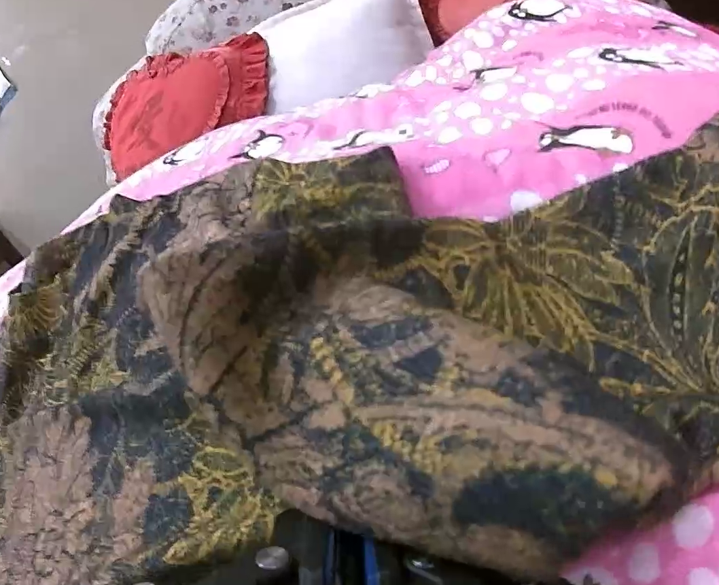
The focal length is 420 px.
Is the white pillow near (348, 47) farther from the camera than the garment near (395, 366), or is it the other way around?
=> the white pillow
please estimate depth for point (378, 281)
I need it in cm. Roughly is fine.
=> roughly 13 centimeters
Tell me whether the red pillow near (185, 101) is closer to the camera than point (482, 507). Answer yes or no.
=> no
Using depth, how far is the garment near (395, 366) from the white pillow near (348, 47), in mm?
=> roughly 653 millimeters
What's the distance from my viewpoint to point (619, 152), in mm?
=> roughly 148 millimeters
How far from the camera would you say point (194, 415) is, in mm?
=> roughly 143 millimeters
